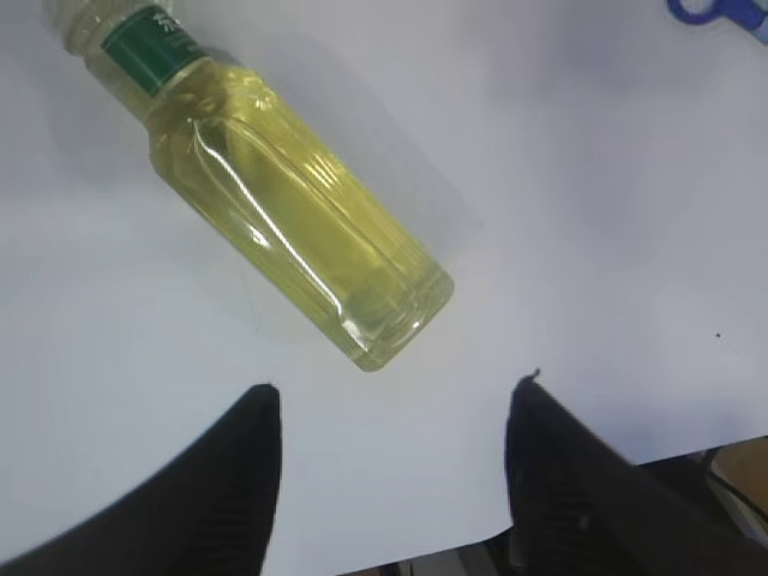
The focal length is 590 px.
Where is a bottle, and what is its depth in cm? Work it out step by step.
Location: (288, 211)
Opposite edges: (191, 207), (290, 108)
Size in pixels = √((290 - 191)² + (207 - 108)²) = 140 px
Real size ≈ 6.0 cm
Distance from the camera = focal length · real size / size in pixels = 590 · 6.0 / 140 = 25.3 cm
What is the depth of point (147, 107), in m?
0.247
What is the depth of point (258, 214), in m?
0.246
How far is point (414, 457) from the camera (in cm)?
34.2
